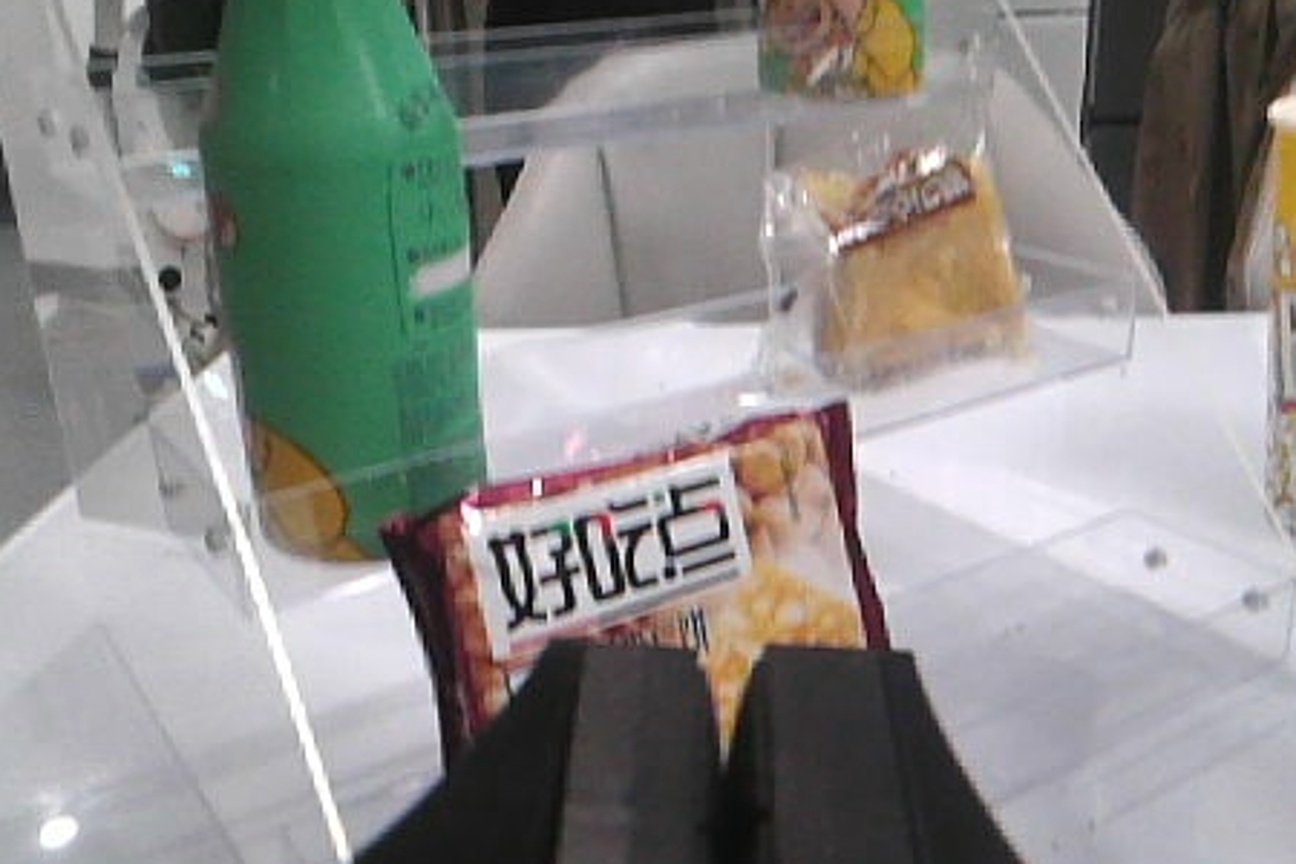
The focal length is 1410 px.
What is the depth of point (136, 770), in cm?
47.9
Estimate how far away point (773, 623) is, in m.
0.40
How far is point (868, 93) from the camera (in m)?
0.54
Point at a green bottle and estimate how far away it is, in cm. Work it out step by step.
Pixel: (335, 185)
Edges: (209, 187), (458, 161)
Size in pixels = √((458 − 209)² + (187 − 161)²) = 250 px
Real size ≈ 6.2 cm
Distance from the camera = focal length × real size ÷ size in pixels = 1410 × 6.2 ÷ 250 = 35.0 cm
